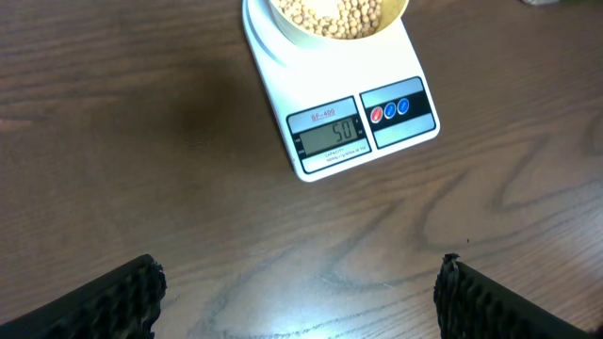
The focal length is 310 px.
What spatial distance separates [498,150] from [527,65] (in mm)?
112

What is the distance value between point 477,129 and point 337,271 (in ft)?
0.688

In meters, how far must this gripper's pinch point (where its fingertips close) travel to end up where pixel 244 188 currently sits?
0.189

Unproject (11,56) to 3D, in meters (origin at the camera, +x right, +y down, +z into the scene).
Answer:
(-0.253, -0.099, 0.262)

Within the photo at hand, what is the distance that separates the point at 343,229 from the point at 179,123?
0.178m

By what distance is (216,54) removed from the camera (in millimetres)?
291

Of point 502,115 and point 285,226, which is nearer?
point 285,226

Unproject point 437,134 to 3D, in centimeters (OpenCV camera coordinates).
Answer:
(13.8, -3.7, 31.6)

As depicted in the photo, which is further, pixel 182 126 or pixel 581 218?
pixel 581 218

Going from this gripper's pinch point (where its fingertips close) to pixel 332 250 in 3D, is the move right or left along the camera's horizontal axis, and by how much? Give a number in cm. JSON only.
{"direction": "right", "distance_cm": 2.6}

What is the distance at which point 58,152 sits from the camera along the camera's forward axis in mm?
256

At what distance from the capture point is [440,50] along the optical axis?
33.1cm

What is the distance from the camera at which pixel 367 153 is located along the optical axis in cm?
28.3

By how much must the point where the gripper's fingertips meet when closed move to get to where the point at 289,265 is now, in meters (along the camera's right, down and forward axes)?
(-0.012, 0.051, 0.176)

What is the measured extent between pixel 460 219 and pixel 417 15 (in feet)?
0.733

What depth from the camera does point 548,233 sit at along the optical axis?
31.8 cm

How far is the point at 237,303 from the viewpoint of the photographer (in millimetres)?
260

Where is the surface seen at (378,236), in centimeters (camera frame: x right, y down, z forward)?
(7.0, 6.3, 28.8)

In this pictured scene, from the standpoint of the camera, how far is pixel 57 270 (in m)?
0.242

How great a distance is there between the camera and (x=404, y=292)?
28.4cm

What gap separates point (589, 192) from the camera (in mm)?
333

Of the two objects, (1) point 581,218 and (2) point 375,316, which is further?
(1) point 581,218

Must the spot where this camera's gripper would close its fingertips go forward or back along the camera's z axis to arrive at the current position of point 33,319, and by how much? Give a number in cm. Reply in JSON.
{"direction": "back", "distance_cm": 3.7}

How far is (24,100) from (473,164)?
42.2cm

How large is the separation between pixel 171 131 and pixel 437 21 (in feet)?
0.995
